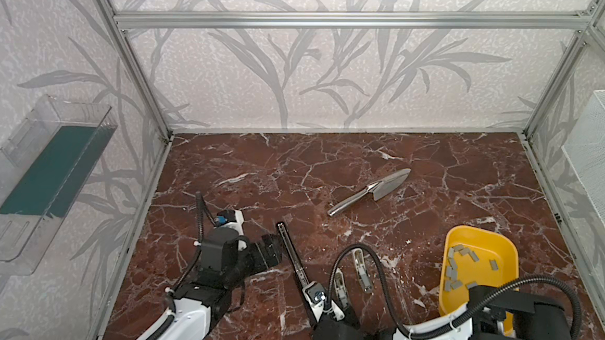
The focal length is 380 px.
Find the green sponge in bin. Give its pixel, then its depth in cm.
(59, 179), 64.2 cm
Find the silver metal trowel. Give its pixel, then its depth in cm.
(380, 188), 108.1 cm
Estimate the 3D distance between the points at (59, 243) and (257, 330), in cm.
46.0
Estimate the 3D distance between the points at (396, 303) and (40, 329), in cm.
73.6
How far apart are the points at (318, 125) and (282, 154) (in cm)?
16.7
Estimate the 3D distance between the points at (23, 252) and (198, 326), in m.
0.270
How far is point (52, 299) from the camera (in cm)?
79.0
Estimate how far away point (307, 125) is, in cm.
126.4
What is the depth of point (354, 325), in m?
0.788
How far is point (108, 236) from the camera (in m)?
0.977
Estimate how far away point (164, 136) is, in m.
1.250
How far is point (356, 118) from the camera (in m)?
1.247
